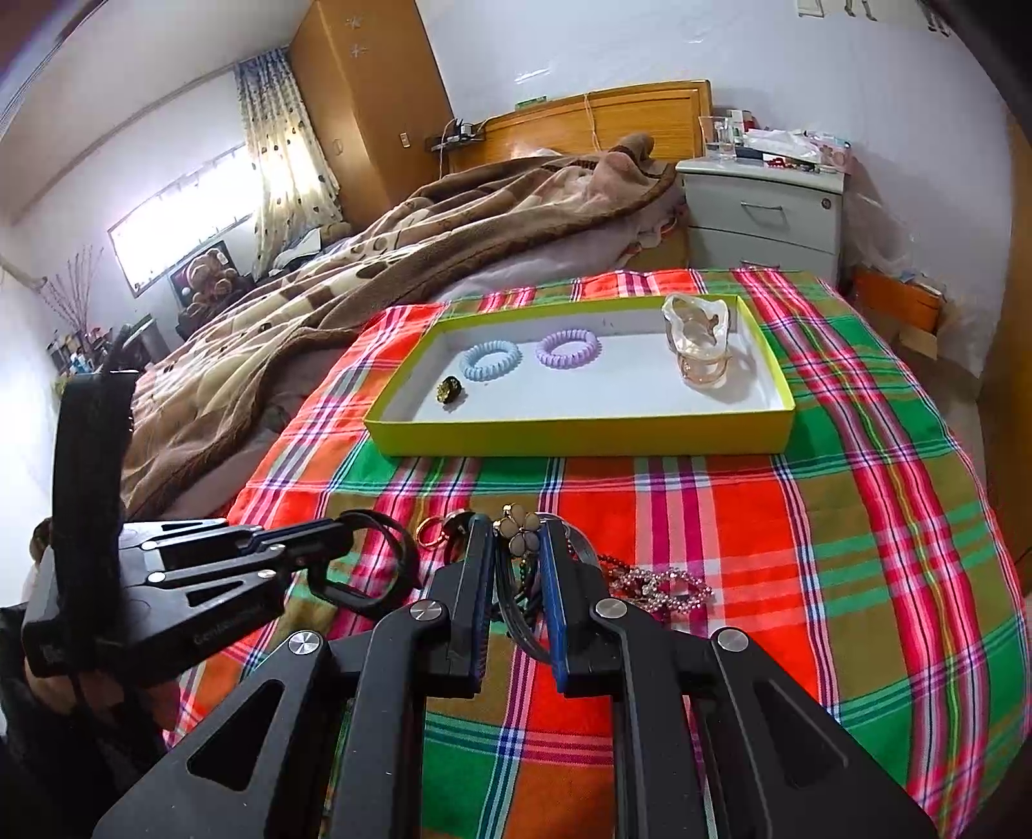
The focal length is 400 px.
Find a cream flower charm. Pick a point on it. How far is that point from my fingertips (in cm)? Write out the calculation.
Where the fingertips would meet: at (516, 542), depth ≈ 12.9 cm
Cream flower charm: at (517, 525), depth ≈ 12.5 cm
Ahead = object depth - fingertip depth = 12.5 - 12.9 = -0.4 cm
Right of the fingertips ≈ 0.0 cm
Down from the fingertips ≈ -0.7 cm
Straight-line distance = √(ahead² + right² + down²) = √((-0.4)² + 0.0² + (-0.7)²) = 0.8 cm
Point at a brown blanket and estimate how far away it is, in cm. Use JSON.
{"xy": [198, 406], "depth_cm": 62.8}
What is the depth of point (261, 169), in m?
1.672
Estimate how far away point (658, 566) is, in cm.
17.4
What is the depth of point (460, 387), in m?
0.310
